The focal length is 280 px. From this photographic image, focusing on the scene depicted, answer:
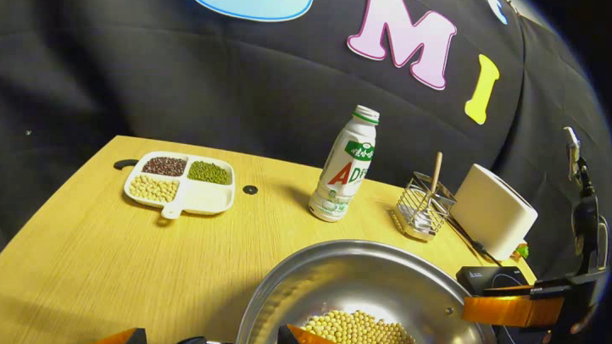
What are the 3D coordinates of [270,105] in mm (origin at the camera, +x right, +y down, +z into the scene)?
(-74, -177, 620)

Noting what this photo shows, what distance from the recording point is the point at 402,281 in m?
0.281

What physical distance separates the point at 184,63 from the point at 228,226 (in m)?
0.415

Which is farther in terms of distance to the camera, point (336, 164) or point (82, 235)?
point (336, 164)

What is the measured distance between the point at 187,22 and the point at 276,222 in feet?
1.618

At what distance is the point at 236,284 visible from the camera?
0.253 meters

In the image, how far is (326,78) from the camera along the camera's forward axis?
2.085 feet

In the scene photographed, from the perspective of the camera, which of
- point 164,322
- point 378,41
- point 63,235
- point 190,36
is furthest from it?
point 378,41

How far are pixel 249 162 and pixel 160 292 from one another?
386mm

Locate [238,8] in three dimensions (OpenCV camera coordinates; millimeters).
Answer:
(-103, -410, 484)

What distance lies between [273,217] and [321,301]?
7.01 inches

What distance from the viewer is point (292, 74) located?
0.606 m

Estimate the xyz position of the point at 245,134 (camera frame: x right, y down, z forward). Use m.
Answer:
(-0.138, -0.102, 0.624)

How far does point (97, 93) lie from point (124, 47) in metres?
0.131

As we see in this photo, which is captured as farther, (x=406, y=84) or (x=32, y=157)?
(x=406, y=84)

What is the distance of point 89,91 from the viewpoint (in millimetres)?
425

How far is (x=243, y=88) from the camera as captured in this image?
58.0 centimetres

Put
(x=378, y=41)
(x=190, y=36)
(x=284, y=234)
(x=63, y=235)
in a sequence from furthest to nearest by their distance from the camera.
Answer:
(x=378, y=41)
(x=190, y=36)
(x=284, y=234)
(x=63, y=235)

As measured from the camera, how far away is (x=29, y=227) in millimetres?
184

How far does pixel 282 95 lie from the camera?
0.620 meters

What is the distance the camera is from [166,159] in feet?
1.350

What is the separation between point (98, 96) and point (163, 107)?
0.152 meters

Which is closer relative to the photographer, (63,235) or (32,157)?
(63,235)
